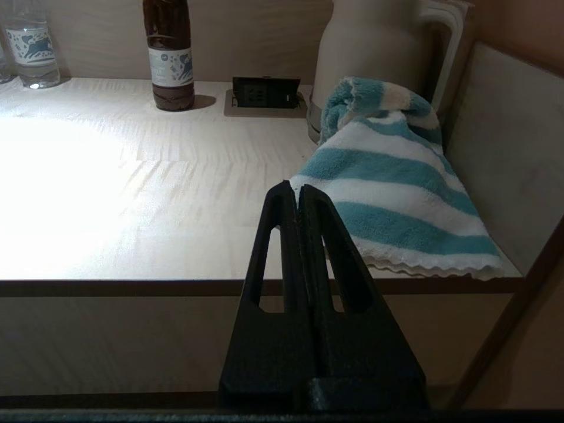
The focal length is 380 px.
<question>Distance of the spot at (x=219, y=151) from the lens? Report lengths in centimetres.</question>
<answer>49.2 cm or so.</answer>
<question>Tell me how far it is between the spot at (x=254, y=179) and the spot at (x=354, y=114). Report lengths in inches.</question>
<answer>About 5.2 in apart.</answer>
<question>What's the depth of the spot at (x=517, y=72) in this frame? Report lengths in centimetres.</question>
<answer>I'd estimate 33.2 cm.</answer>
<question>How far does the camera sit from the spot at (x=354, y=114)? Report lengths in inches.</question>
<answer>15.9 in.</answer>
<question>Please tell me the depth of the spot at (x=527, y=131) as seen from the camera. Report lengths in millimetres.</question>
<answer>The spot at (x=527, y=131) sits about 323 mm away.</answer>
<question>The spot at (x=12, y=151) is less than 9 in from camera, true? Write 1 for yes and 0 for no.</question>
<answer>0</answer>
